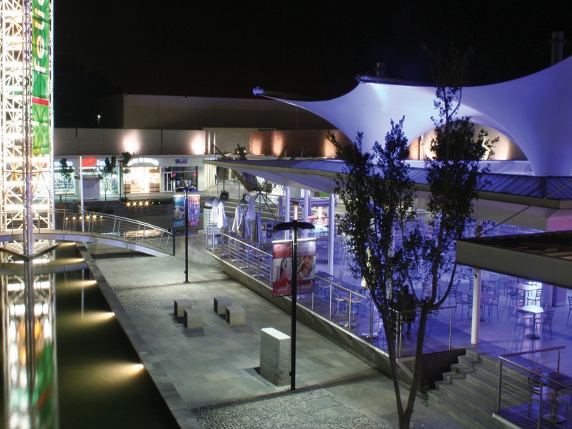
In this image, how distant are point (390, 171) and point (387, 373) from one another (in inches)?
238

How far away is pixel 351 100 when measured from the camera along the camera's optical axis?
19465 mm

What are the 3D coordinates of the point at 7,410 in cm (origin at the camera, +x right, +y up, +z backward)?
(-483, -341, -1064)

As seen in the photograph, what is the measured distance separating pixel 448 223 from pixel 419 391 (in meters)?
4.94

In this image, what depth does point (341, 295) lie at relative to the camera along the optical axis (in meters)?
17.3

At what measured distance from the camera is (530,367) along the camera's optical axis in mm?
10864

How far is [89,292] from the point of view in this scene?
1971 cm

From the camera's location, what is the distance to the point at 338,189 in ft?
27.7

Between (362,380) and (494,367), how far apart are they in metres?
2.55

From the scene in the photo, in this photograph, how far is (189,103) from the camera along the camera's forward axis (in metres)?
50.4

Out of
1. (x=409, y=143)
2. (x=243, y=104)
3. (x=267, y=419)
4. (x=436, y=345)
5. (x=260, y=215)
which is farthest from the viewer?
(x=243, y=104)

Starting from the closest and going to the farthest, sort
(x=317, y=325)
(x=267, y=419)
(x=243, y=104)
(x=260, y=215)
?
(x=267, y=419) < (x=317, y=325) < (x=260, y=215) < (x=243, y=104)

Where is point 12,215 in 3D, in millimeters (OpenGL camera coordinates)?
(-11117, -45, -24778)

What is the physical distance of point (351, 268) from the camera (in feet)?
28.0

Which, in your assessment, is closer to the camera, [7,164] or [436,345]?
[436,345]

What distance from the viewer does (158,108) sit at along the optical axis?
4926 cm

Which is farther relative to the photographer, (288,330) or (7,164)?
(7,164)

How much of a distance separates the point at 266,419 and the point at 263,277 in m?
9.72

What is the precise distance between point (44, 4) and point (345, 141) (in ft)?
52.4

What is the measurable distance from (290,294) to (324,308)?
112 centimetres

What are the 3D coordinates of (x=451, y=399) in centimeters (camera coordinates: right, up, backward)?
(296, -331, -1111)

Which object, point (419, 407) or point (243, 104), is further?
point (243, 104)

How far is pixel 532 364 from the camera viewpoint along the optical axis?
438 inches
